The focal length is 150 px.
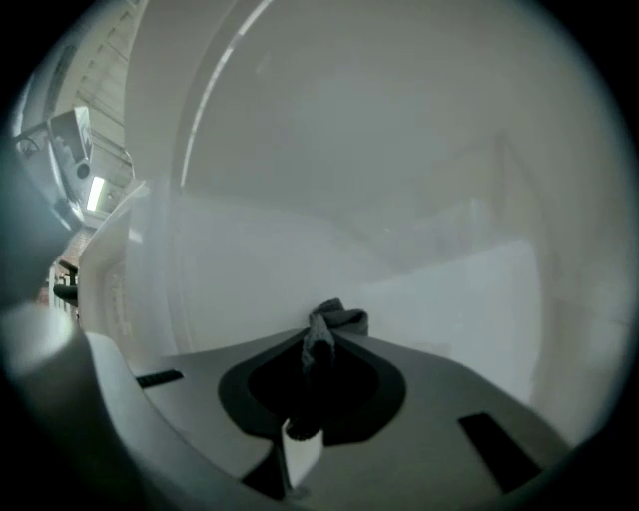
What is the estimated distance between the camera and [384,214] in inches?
5.52

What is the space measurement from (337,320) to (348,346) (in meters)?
0.038

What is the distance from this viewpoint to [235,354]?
6.2 centimetres

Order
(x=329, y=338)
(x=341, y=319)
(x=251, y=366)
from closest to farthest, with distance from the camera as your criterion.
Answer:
(x=251, y=366)
(x=329, y=338)
(x=341, y=319)

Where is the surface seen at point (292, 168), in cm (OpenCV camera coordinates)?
(-2.3, -7.0, 11.2)

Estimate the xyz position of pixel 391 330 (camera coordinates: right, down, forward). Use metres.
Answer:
(0.072, 0.078, 0.133)

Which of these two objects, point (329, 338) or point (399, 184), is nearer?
point (329, 338)

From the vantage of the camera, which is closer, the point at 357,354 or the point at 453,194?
the point at 357,354

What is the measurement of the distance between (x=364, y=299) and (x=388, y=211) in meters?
0.095

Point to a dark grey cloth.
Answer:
(337, 316)

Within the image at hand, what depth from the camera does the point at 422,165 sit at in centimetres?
10.8

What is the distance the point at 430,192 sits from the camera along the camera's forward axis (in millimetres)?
110

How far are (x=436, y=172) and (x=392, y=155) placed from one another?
4.3 cm

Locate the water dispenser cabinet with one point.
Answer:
(418, 220)

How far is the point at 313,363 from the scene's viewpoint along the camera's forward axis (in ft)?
0.263

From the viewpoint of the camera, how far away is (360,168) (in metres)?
0.122

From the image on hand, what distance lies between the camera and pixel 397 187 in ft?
0.414

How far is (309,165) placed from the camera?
11.2cm

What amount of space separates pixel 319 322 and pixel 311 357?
0.026m
